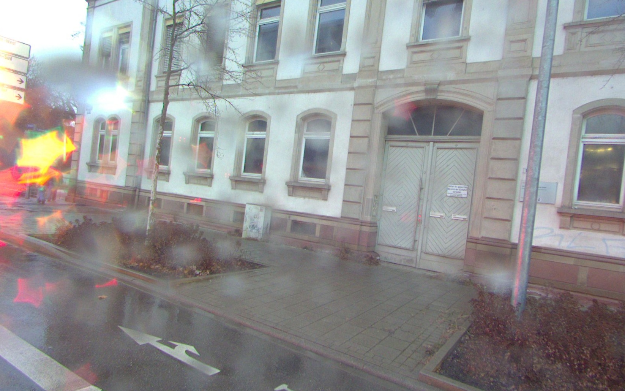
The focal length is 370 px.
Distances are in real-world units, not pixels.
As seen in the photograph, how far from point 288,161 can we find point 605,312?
835 cm

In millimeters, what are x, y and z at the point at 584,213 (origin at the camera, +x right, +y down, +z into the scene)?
(5327, 337, 7128)

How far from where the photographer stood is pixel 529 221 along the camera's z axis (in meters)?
7.77

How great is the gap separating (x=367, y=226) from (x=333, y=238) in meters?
1.04

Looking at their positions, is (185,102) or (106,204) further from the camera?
(106,204)

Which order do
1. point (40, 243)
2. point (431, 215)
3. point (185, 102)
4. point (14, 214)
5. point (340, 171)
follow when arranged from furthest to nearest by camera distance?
point (185, 102)
point (14, 214)
point (340, 171)
point (431, 215)
point (40, 243)

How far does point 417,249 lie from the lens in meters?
9.47

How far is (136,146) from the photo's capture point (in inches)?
610

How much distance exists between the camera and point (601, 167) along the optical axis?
7.30 metres

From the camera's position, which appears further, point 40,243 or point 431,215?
point 431,215

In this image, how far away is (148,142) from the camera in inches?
610

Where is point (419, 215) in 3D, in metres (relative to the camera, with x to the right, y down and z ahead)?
(2.74, 0.49, 9.47)

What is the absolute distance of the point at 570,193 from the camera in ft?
24.2

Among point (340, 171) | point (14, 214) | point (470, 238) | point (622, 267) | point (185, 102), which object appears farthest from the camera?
point (185, 102)

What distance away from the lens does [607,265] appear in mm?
6944

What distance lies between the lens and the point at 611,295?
684cm

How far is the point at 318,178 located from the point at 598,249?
6.79 meters

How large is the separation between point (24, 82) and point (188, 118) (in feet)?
20.7

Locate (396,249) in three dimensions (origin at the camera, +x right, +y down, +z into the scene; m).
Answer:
(2.22, 1.37, 9.82)

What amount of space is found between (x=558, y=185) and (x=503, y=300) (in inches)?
149

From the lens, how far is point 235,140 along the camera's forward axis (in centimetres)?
1278

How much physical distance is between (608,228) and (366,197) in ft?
17.0

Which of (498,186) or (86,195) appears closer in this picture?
(498,186)
